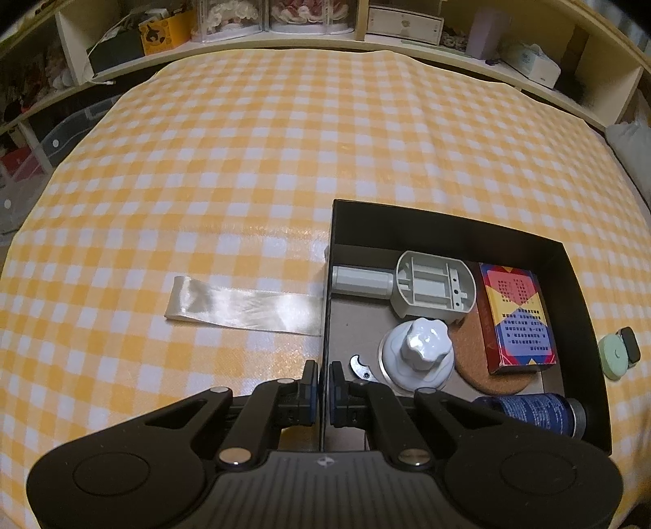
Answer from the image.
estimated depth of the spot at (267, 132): 305 mm
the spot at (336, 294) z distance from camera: 225 mm
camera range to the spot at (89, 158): 277 mm
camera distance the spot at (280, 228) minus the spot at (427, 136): -71 mm
